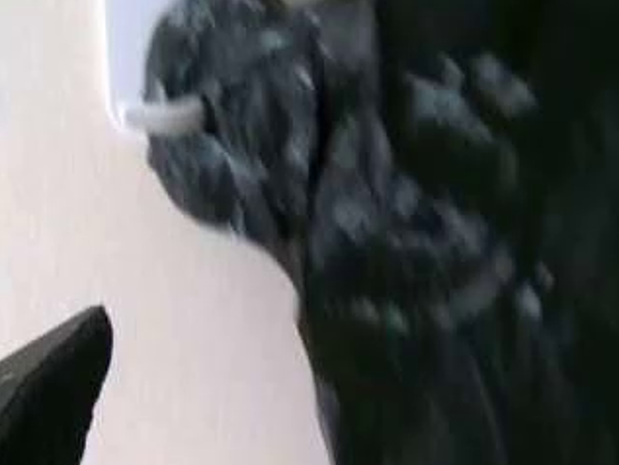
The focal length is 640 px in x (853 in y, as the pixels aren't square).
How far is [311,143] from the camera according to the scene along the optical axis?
19.4cm

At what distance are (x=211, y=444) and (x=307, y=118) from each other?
16.8 centimetres

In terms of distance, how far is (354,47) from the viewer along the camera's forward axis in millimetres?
186

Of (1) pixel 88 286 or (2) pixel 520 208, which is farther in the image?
(1) pixel 88 286

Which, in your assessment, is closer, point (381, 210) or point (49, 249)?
point (381, 210)

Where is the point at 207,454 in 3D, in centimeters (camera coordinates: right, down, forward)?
(-5.2, 8.5, 31.6)

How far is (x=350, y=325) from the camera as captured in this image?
20.8 cm

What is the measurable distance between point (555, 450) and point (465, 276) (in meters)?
0.055

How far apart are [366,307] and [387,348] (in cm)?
1.3

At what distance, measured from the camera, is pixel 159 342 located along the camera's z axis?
29.5 cm

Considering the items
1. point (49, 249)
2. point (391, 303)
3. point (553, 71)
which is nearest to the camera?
point (553, 71)

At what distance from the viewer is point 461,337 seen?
0.200 m

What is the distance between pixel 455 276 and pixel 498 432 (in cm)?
4.5

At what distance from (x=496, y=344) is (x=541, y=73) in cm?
6.4

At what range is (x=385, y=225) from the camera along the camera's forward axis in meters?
0.197

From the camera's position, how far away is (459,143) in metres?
0.184

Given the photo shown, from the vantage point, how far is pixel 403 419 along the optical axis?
0.692ft

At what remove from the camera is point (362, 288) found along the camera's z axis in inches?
8.07

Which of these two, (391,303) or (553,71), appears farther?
(391,303)

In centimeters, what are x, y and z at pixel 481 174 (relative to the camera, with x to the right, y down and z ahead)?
(5.0, -1.2, 18.5)

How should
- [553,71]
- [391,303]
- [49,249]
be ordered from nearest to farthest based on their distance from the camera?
[553,71], [391,303], [49,249]

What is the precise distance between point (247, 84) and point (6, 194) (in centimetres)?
14.6

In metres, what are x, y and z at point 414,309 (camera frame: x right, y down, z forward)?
(0.034, 0.019, 0.202)
